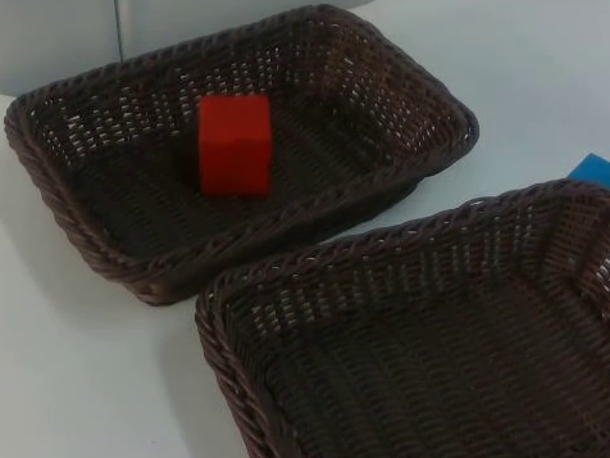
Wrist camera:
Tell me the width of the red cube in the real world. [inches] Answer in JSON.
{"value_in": 1.9}
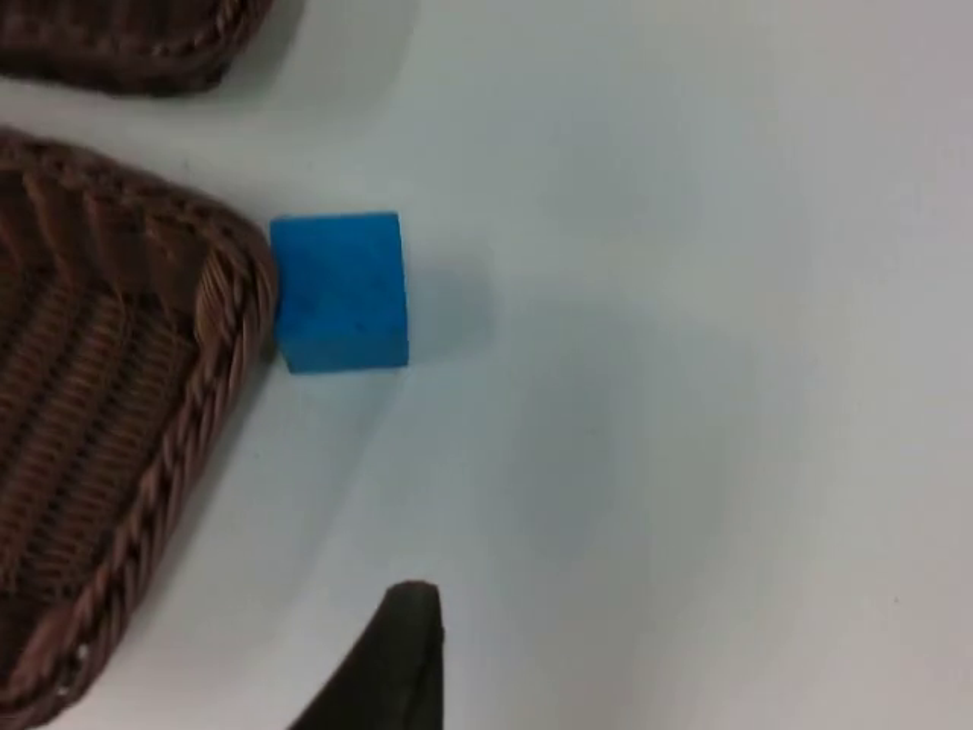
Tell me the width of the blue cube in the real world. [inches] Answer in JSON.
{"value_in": 1.8}
